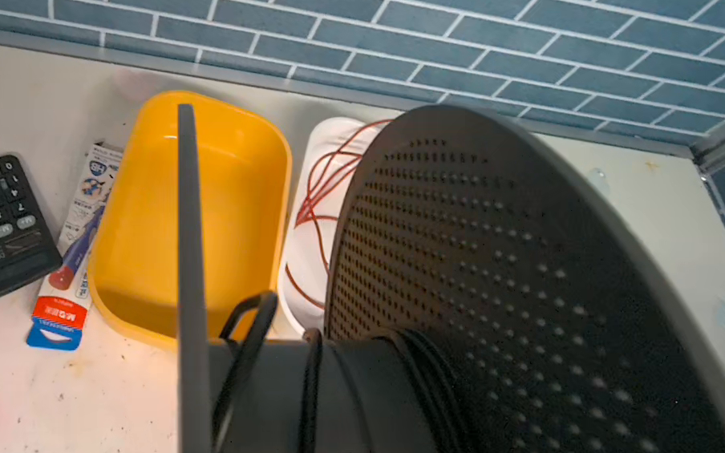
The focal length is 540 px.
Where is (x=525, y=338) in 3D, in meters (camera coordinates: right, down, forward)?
(0.027, 0.018, 0.115)

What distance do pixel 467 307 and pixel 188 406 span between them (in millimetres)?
68

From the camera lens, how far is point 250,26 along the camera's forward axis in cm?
62.8

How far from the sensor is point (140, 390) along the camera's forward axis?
45.9cm

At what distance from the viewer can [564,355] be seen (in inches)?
4.15

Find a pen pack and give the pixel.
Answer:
(81, 247)

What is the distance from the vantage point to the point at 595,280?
9.8 cm

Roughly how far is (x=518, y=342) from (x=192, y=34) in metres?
0.60

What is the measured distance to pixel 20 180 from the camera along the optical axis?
45.8 cm

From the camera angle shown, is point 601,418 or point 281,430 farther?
point 281,430

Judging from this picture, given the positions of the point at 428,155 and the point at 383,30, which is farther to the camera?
the point at 383,30

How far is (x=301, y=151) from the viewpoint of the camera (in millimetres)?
645

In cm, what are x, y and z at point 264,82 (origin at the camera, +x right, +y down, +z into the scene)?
(-12.8, -17.2, 68.9)

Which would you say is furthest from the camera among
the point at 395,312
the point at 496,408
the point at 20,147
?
the point at 20,147

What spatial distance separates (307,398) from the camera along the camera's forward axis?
131mm

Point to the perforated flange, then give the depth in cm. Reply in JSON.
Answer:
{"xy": [564, 329], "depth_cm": 10.5}

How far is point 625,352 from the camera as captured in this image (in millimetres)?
94

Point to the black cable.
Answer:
(305, 398)

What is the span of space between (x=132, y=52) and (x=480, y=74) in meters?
0.45

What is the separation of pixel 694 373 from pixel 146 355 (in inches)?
18.23
